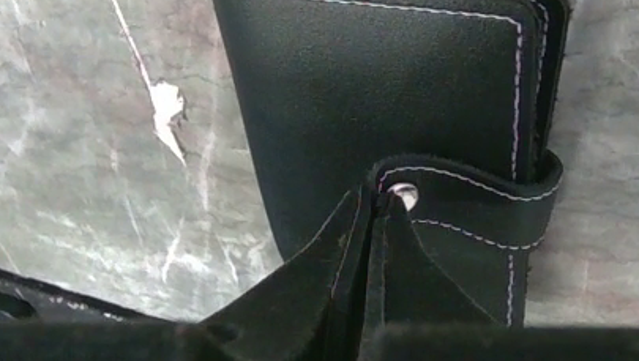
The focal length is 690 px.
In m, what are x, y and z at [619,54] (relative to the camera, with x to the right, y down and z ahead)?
(0.060, -0.025, 0.129)

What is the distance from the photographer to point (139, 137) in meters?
0.230

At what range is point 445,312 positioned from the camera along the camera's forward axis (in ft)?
0.268

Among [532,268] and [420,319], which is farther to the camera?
[532,268]

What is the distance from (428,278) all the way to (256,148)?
0.092m

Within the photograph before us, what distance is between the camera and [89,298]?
0.341m

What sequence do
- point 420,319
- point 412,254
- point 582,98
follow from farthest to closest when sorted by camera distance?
point 582,98 → point 412,254 → point 420,319

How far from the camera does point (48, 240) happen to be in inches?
12.56

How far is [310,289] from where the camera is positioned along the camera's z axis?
0.091 metres

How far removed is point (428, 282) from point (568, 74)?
0.070m

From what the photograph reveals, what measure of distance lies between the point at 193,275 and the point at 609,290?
0.161 meters

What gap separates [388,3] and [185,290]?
0.620ft

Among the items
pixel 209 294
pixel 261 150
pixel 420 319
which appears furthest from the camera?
pixel 209 294

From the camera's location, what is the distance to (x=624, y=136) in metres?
0.142

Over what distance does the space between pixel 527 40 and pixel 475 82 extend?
14mm

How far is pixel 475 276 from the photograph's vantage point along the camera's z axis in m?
0.169

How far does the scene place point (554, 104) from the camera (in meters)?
0.142

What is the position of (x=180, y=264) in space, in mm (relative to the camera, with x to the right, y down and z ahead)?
(-52, 32, 276)

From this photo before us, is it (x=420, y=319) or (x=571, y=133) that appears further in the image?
(x=571, y=133)

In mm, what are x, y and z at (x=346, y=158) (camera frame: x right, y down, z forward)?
(7, -5, 163)

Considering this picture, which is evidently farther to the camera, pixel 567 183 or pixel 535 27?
pixel 567 183

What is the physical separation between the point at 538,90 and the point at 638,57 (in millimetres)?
21

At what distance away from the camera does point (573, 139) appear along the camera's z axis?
149 millimetres
